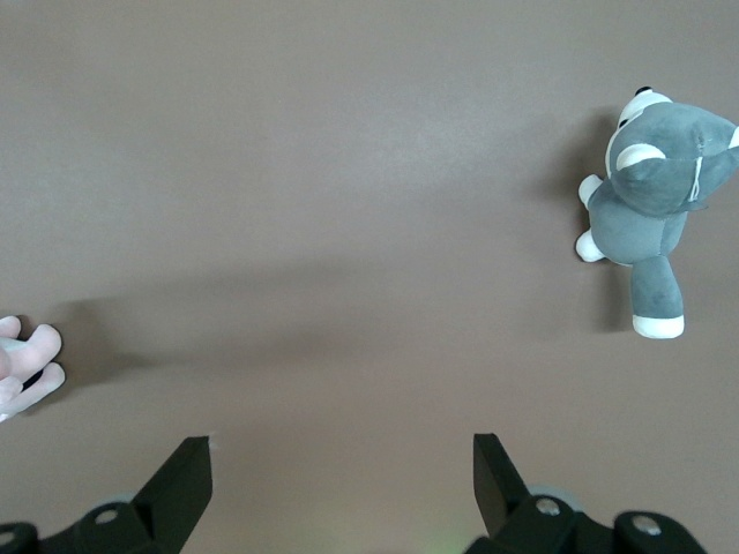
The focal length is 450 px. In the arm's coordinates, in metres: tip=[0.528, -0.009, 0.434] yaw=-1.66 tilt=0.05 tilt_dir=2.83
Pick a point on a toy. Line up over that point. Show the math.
Toy: at (671, 152)
Going straight down, the gripper lands at: (364, 269)
Error right in the image ≈ 0.300 m
Error up in the image ≈ 0.131 m
Image right, in the arm's axes = (cos(yaw), sin(yaw)) = (cos(-1.66), sin(-1.66)) = (-0.089, -0.996)
Image up, in the arm's axes = (-sin(yaw), cos(yaw)) = (0.996, -0.089)
Move = error right × image right + error up × image up = 0.300 × (-0.089, -0.996) + 0.131 × (0.996, -0.089) = (0.104, -0.310) m
New position = tip + move = (0.528, -0.009) + (0.104, -0.310) = (0.632, -0.319) m
Distance to move = √(0.104² + (-0.310)²) = 0.327 m
Already lined up (within 0.02 m)? 0.327 ≥ 0.02, so no
